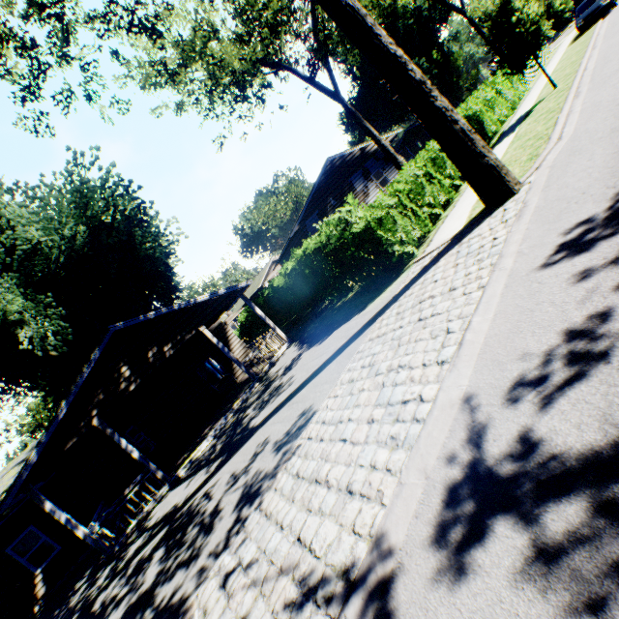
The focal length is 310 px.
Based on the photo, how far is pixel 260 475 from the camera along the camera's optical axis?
6477 millimetres

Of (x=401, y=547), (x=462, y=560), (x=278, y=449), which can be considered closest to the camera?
(x=462, y=560)

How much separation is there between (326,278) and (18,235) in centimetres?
2073

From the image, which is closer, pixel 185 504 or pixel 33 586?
pixel 185 504

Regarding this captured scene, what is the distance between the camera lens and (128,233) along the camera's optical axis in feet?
69.8

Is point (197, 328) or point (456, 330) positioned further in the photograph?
point (197, 328)

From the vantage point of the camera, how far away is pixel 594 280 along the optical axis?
361cm

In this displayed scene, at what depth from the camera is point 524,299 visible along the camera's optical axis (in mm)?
4305

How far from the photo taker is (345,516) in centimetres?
369

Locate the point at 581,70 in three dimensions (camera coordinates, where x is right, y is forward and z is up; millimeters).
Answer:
(11168, 12695, 9819)

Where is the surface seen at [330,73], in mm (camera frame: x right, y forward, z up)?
(1392, 20719, 15766)

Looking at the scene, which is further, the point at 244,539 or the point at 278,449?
the point at 278,449

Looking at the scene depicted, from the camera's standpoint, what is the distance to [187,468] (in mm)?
11539

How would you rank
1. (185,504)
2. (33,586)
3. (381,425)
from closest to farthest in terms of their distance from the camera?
(381,425) → (185,504) → (33,586)

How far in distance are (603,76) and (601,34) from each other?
11277 mm

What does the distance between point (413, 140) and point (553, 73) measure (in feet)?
190

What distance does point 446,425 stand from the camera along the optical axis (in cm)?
362

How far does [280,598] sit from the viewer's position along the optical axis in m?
3.48

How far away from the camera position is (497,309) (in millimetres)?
4590

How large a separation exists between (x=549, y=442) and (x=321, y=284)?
1163 centimetres

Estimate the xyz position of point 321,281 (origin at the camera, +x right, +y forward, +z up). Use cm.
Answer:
(52, 1331, 119)

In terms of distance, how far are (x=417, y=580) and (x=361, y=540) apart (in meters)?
0.82

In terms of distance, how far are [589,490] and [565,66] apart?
23.2 metres
